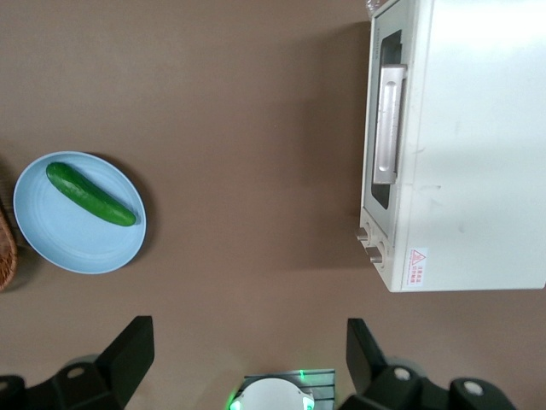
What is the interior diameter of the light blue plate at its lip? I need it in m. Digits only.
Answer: 0.209
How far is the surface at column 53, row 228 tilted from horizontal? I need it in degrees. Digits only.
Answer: 13
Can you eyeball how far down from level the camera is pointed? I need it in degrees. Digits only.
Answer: 71
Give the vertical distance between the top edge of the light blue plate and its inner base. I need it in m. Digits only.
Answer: 0.020
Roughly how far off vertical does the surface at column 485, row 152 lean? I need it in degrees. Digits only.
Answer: 89
